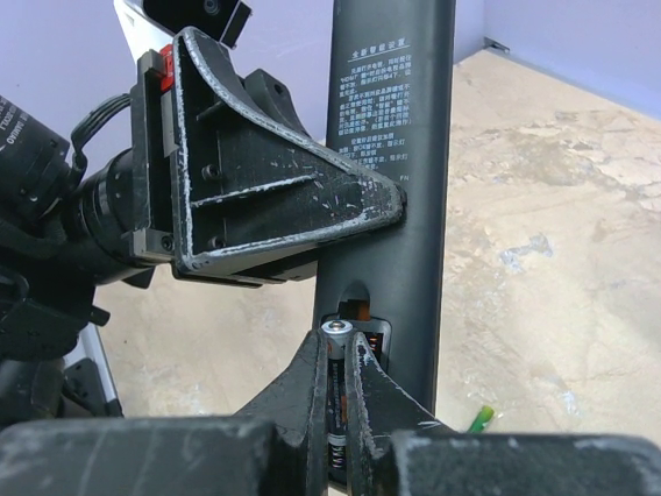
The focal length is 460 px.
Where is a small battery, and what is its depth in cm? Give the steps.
Position in the image: (336, 331)
Endpoints: (337, 320), (337, 469)
Span in the image = 469 - 320 = 149 px
Physical span ~ 4.4 cm
Distance = focal length * physical span / span in the image = 460 * 4.4 / 149 = 13.6 cm
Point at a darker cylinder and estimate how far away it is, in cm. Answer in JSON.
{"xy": [391, 66], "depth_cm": 15.2}
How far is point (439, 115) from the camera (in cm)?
14.7
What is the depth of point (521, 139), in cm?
58.7
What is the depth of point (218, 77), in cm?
17.5
